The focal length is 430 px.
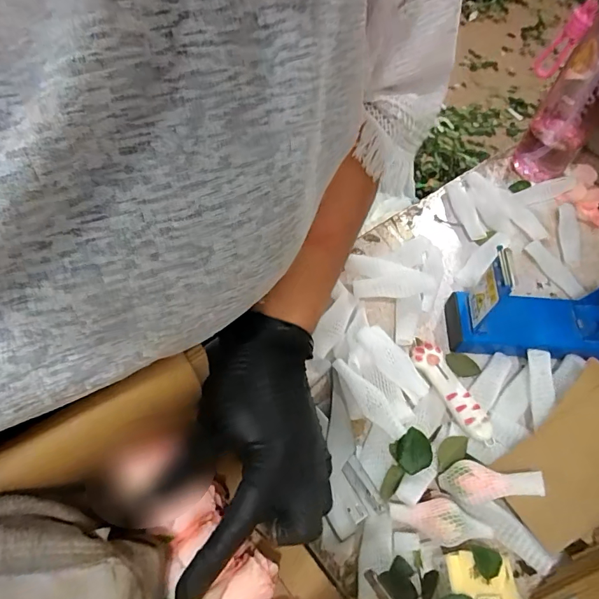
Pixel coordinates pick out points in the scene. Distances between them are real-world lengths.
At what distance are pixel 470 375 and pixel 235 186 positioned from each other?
37.4 cm

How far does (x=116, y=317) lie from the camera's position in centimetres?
15.2

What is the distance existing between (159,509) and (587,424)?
0.365m

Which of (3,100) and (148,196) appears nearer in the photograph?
(3,100)

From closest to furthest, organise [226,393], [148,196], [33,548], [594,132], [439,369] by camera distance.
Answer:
[148,196] < [33,548] < [226,393] < [439,369] < [594,132]

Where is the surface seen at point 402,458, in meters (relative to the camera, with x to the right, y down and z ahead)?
(0.090, 0.138, 0.370)

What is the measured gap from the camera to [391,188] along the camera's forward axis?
323 mm

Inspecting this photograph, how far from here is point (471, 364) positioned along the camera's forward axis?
0.447m

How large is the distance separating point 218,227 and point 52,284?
5.6 centimetres

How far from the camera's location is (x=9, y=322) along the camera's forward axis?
0.438ft

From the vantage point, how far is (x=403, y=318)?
0.451 meters

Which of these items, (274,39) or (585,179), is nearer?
(274,39)

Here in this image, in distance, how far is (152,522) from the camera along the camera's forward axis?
0.247 meters

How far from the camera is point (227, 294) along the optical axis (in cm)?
17.8

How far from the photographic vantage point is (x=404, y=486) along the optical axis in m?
0.364

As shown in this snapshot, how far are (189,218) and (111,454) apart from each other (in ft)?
0.540

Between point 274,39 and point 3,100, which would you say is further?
point 274,39

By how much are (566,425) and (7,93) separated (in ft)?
1.496

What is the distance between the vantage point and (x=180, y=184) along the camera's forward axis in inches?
5.64

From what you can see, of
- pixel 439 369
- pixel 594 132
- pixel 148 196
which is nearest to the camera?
pixel 148 196

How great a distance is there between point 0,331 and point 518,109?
2.767m

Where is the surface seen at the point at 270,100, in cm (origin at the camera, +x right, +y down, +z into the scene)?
(-1.0, -7.1, 15.7)

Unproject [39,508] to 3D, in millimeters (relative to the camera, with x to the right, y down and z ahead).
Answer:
(-112, 90, 187)
